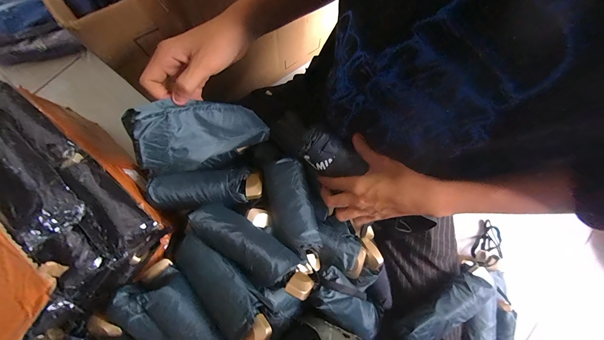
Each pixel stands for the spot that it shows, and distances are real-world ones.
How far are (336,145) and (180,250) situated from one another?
273mm

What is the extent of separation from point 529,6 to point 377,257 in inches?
14.43

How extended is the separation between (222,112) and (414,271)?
1.361 ft

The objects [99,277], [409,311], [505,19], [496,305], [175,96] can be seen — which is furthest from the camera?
[496,305]

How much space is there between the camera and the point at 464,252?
22.79 inches

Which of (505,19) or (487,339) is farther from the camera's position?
(487,339)

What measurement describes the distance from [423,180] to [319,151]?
142mm

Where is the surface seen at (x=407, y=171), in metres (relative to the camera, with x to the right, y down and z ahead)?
(0.131, 0.002, 0.327)

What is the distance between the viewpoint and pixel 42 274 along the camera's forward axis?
0.24m

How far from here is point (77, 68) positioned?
664mm

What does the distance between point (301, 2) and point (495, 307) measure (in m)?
0.61

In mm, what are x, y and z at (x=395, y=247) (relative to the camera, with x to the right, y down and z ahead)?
(174, 144, 490)

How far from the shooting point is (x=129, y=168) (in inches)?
18.26

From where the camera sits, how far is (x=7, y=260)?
245mm

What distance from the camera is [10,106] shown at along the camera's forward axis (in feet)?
1.28

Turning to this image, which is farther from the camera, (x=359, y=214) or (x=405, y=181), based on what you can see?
(x=359, y=214)

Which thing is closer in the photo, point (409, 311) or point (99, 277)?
point (99, 277)

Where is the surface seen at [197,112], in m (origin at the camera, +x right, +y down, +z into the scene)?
(-0.118, -0.065, 0.297)

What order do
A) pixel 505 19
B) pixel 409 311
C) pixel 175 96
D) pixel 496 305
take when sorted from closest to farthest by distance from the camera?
pixel 175 96, pixel 505 19, pixel 409 311, pixel 496 305

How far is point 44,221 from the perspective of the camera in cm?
33.4

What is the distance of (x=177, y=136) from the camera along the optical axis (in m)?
0.29

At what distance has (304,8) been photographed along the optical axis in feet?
1.17

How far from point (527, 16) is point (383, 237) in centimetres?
37.5
